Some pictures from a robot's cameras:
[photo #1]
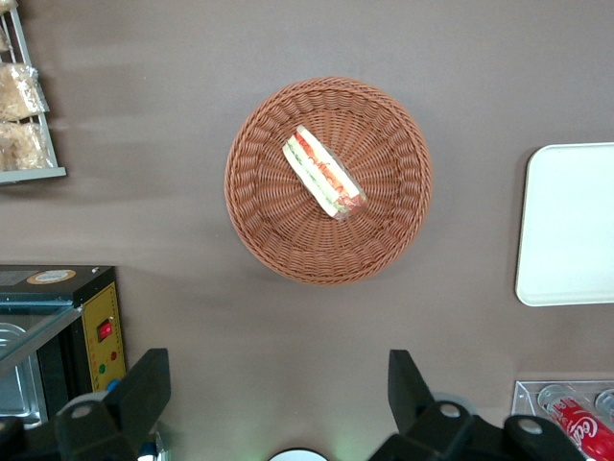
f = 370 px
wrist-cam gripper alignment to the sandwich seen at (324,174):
3.3 cm to the right, 7.7 cm up
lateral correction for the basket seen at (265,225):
Left
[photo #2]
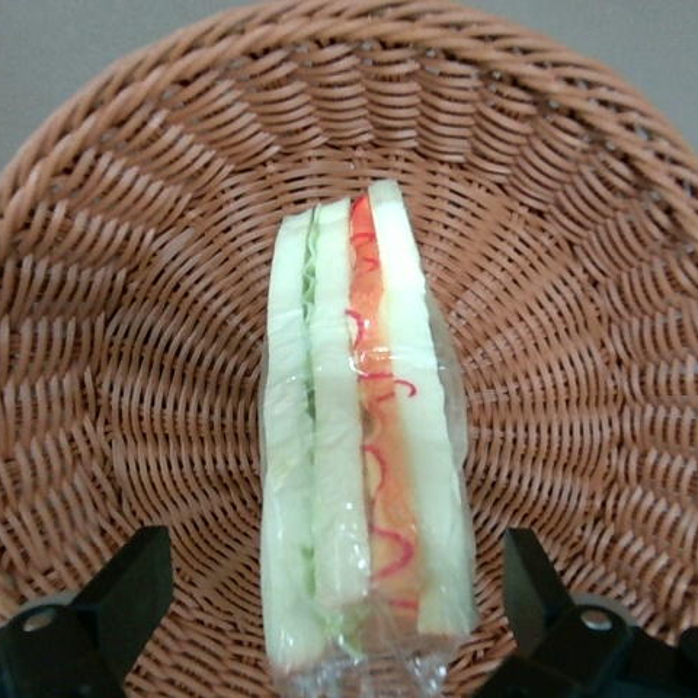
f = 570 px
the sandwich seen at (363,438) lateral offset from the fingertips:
0.7 cm to the right
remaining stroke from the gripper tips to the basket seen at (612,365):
7.5 cm
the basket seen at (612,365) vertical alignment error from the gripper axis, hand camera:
3.7 cm up
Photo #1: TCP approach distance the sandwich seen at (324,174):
33.1 cm
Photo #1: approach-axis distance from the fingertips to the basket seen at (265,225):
42.2 cm
